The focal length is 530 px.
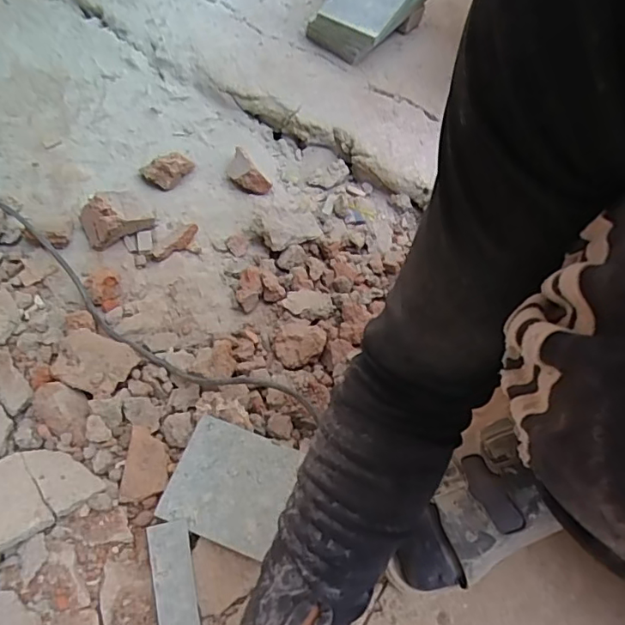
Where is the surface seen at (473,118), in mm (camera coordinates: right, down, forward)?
(61, -73, 204)

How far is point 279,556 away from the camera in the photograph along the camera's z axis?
1.005 feet

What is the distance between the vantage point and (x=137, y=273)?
0.650 m

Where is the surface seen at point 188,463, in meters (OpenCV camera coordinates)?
(-0.116, 0.140, 0.493)

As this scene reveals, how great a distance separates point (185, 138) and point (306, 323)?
367 millimetres

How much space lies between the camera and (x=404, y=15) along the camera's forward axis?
848 millimetres

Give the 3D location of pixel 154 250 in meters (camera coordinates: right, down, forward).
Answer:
(-0.196, -0.077, 0.657)

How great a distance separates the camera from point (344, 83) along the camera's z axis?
0.808 m

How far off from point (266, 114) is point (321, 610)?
68.8 centimetres

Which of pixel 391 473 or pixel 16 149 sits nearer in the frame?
pixel 391 473

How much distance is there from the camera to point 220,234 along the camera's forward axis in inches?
27.58

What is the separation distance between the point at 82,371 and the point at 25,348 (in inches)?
3.38

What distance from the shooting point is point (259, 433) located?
538 mm

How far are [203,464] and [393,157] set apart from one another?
498mm

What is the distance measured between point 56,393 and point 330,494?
1.109 feet

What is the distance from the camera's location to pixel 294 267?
2.177 ft

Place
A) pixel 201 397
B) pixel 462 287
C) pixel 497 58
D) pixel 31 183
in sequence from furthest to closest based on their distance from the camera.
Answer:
pixel 31 183
pixel 201 397
pixel 462 287
pixel 497 58

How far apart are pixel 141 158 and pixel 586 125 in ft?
2.230

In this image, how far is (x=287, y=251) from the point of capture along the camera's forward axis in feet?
2.189

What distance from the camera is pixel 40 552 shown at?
44.4 cm

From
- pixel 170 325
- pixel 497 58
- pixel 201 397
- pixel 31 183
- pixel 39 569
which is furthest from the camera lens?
pixel 31 183

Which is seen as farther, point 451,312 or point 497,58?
point 451,312

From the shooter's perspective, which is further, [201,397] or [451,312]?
[201,397]
